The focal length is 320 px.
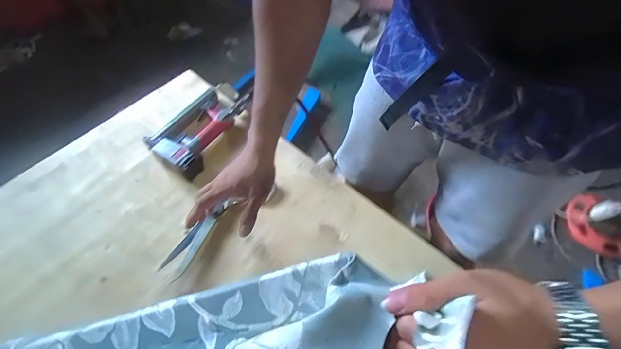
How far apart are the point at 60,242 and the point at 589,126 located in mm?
794

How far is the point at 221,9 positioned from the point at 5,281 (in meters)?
1.761

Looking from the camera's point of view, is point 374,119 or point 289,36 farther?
point 374,119

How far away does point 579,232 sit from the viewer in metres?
1.142

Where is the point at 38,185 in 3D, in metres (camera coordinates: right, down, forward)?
(-0.531, 0.021, 0.585)

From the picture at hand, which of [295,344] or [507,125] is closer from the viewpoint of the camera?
[295,344]

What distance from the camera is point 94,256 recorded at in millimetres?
525

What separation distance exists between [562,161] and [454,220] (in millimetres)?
200

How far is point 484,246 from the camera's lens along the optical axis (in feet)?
1.807

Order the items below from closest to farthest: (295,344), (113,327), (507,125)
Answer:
1. (295,344)
2. (113,327)
3. (507,125)

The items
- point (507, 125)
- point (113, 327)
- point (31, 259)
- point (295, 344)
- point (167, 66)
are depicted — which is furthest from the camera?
point (167, 66)

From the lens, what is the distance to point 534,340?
205mm

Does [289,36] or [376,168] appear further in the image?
[376,168]

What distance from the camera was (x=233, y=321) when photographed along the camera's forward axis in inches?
10.90

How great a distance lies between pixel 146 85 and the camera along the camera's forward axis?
1550 millimetres

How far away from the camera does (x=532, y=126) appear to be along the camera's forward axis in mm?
396

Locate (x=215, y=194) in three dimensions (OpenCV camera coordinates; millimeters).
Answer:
(-123, 26, 402)

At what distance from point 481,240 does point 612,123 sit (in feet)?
0.807

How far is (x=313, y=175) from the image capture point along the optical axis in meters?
0.633

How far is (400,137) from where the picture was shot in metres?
0.547

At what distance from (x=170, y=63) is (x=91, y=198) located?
1210 mm

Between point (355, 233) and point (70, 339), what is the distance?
16.37 inches

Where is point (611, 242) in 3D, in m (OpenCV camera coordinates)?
(0.943, 0.213, 1.085)
